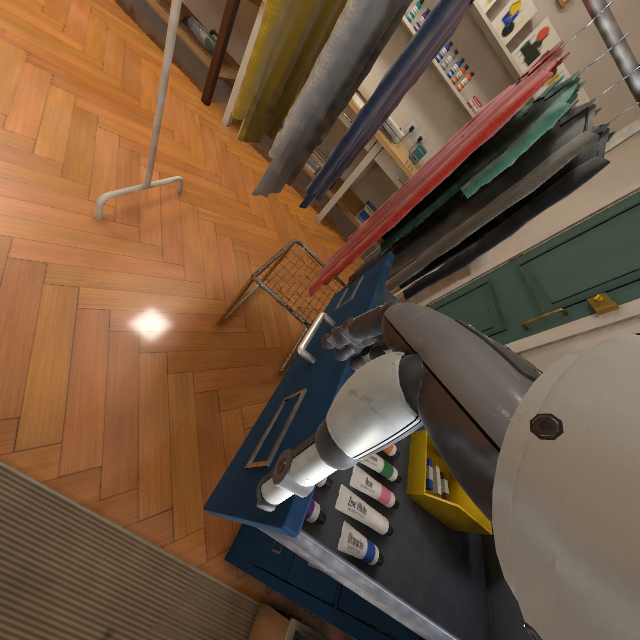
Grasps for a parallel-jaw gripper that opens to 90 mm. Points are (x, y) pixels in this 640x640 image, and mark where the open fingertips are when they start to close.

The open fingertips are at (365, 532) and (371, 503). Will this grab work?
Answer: Yes

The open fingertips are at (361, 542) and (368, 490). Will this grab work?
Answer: No

